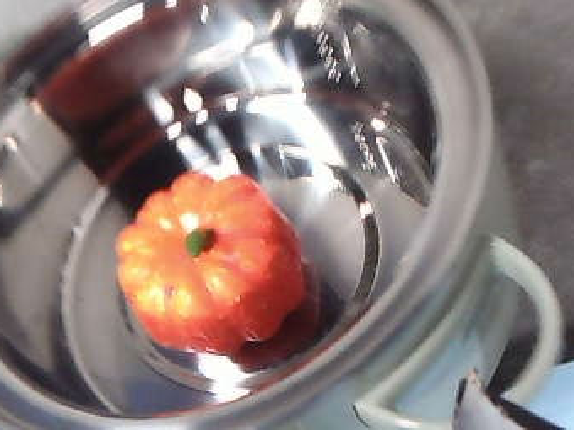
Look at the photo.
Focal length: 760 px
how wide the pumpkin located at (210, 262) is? The pumpkin located at (210, 262) is roughly 7.2cm across.
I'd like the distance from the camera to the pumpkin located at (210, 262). The pumpkin located at (210, 262) has a depth from the camera of 30.4cm.
